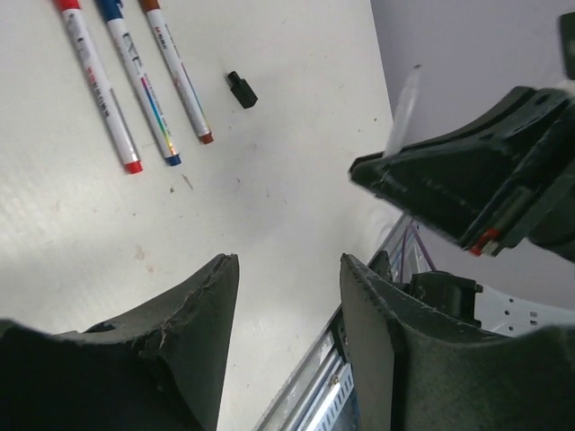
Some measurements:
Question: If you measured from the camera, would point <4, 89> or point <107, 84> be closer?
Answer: Point <4, 89> is nearer.

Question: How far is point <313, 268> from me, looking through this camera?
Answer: 41.8 centimeters from the camera.

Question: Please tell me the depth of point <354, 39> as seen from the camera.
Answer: About 53.0 centimeters from the camera.

